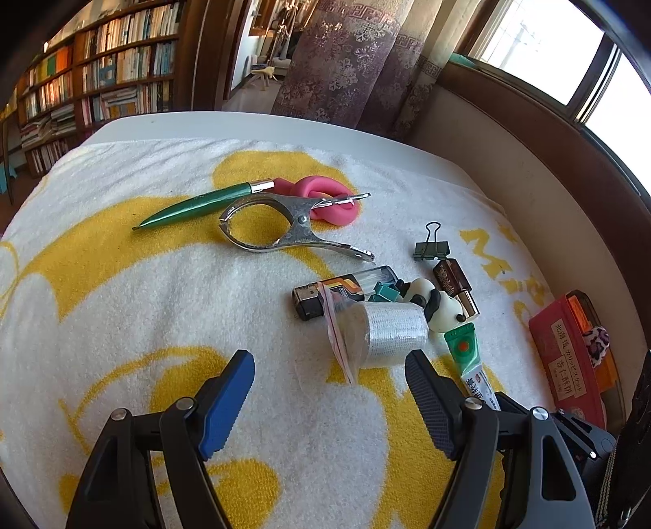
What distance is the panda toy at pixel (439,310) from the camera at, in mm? Its depth is about 161 mm.
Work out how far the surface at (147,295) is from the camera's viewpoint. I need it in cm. That's 12.8 cm.
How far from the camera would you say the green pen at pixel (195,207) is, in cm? Around 16.5 cm.
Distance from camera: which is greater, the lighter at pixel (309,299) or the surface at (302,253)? I'd go with the surface at (302,253).
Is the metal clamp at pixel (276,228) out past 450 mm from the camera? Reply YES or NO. NO
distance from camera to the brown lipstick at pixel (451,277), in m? 0.198 m.
